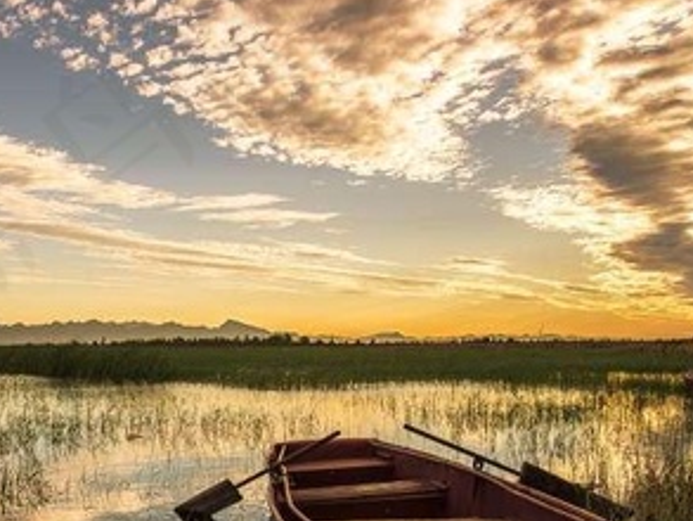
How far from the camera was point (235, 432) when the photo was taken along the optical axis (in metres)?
20.0

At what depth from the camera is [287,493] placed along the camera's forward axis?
9.16 meters

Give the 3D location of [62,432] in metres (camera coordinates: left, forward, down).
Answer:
(7.15, 18.79, 4.36)

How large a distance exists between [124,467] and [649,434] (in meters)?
13.1

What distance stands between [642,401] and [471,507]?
21937 millimetres

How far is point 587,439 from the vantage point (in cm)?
2025

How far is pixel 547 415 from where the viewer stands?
24640 millimetres

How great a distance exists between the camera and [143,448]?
1738cm

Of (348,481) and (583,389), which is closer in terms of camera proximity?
(348,481)

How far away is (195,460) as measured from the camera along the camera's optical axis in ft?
53.1

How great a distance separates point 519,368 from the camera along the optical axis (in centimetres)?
4536

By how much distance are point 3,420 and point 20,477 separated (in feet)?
24.9

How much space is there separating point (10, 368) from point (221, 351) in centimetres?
2608

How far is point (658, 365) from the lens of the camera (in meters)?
51.1

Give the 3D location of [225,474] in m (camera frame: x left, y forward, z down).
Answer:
(2.36, 15.13, 4.25)

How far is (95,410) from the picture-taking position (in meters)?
23.3

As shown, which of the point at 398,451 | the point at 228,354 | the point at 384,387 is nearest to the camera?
the point at 398,451

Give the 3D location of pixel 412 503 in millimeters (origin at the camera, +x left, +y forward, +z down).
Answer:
(-833, 10554, 3221)

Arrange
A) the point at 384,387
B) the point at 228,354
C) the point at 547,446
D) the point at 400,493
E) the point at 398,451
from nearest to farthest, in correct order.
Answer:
the point at 400,493 → the point at 398,451 → the point at 547,446 → the point at 384,387 → the point at 228,354

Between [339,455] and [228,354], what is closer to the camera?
[339,455]

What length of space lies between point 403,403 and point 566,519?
19348 millimetres

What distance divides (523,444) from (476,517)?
10.0 metres
